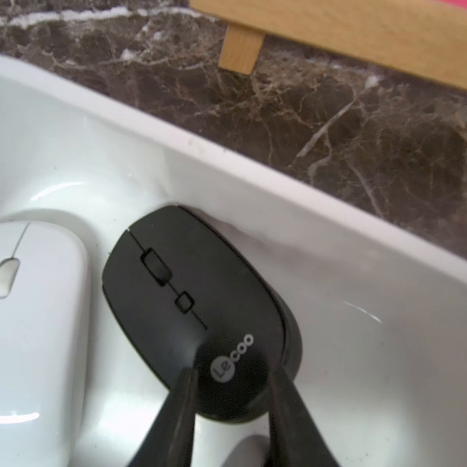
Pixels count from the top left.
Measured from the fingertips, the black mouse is 3 cm away.
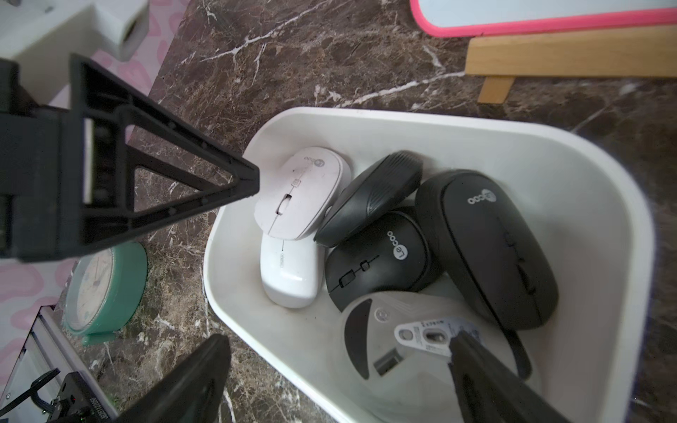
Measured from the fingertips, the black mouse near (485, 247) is 10 cm away.
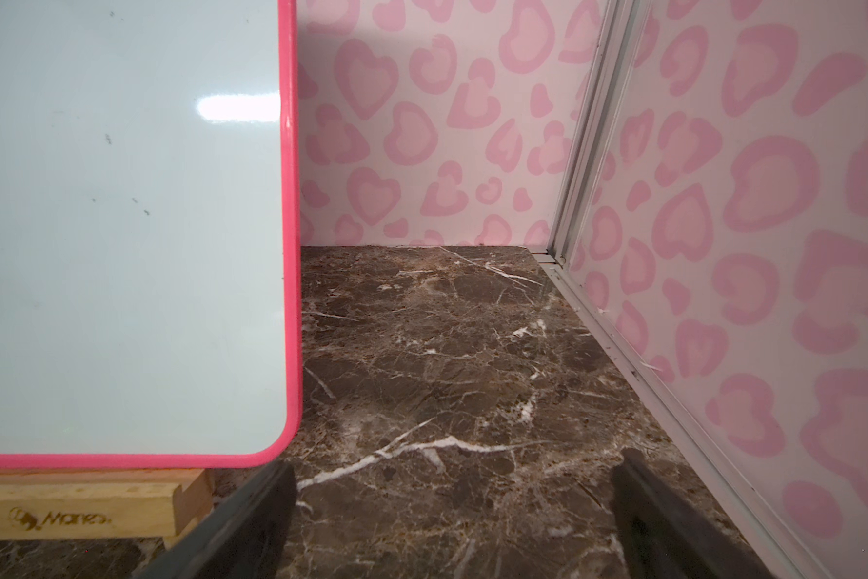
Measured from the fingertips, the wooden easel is 13 cm away.
